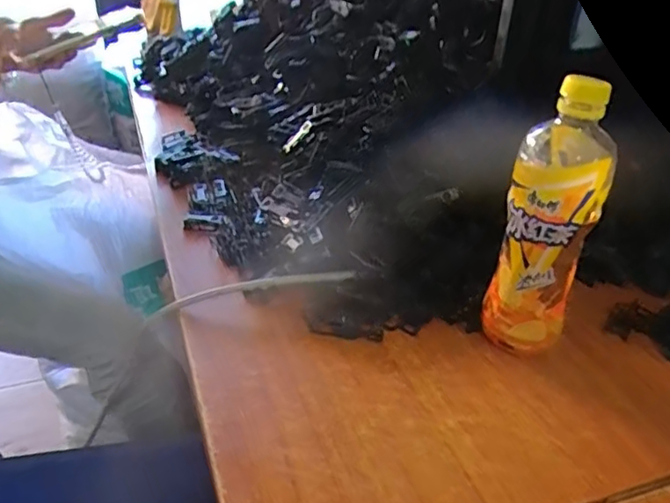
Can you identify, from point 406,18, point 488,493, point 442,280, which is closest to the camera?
point 488,493

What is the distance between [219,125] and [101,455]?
1.511 ft

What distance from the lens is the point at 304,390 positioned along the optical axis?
0.46 m

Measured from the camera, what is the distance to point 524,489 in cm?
38.9

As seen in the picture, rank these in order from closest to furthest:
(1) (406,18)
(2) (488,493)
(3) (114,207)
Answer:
(2) (488,493) → (1) (406,18) → (3) (114,207)

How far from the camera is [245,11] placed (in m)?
1.05

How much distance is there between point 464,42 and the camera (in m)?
0.74

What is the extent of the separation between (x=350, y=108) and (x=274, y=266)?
0.828 feet

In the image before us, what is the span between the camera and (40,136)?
3.173 feet

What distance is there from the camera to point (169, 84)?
1013mm

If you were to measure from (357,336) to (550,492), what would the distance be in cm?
19.5

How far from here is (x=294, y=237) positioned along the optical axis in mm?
587

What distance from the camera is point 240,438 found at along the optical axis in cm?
41.8

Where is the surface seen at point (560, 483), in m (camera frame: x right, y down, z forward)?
(0.148, 0.153, 0.393)

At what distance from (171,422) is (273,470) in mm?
486

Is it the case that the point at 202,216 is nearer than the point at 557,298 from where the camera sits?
No

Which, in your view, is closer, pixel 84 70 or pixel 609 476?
pixel 609 476

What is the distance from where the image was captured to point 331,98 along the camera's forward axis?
751 mm

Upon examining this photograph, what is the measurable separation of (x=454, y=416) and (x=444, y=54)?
1.501 feet

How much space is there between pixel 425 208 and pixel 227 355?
0.793 feet

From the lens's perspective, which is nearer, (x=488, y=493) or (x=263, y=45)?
(x=488, y=493)

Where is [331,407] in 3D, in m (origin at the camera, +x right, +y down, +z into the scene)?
(-0.002, 0.116, 0.442)

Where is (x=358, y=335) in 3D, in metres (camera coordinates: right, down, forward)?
(0.020, 0.073, 0.517)
